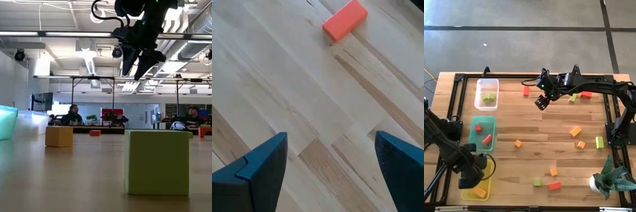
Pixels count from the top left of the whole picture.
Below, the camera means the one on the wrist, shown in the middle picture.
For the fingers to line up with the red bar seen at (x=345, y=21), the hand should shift 32mm right.
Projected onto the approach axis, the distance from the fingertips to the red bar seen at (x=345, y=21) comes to 198mm.
